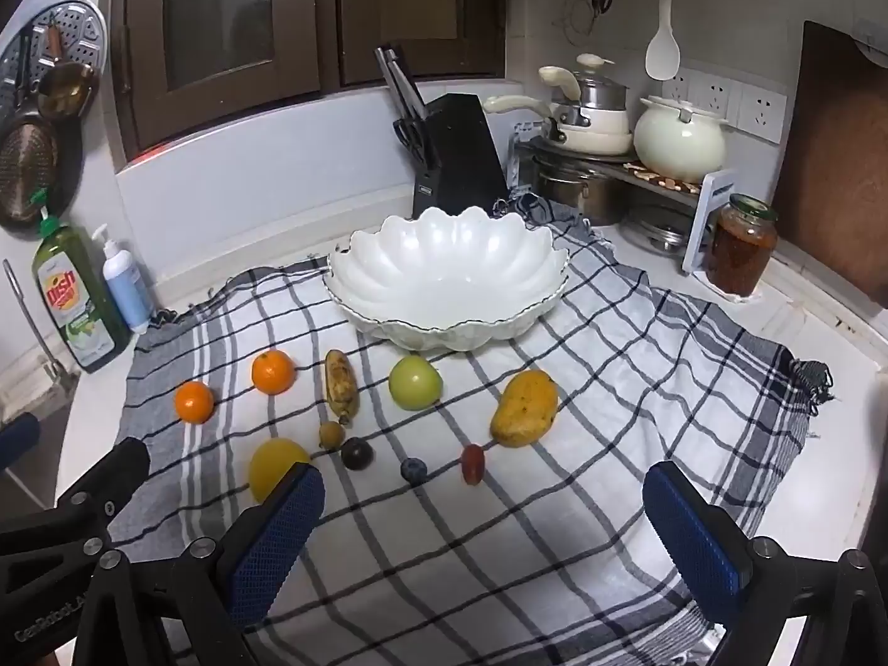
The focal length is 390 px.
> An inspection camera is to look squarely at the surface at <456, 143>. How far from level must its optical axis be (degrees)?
2 deg
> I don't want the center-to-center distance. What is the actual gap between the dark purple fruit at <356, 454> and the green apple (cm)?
4.9 cm
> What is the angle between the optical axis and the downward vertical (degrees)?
51 deg
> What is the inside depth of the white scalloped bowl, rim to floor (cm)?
6.4 cm
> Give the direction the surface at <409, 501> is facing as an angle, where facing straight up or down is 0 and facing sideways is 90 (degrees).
0 deg
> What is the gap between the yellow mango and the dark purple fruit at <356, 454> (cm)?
9.9 cm
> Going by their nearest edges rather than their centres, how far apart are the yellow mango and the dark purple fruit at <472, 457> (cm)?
1.5 cm
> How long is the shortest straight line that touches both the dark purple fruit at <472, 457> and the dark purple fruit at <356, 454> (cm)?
7.4 cm
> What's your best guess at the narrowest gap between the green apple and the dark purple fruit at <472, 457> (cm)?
5.4 cm
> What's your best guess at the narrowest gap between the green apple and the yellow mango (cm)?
5.2 cm
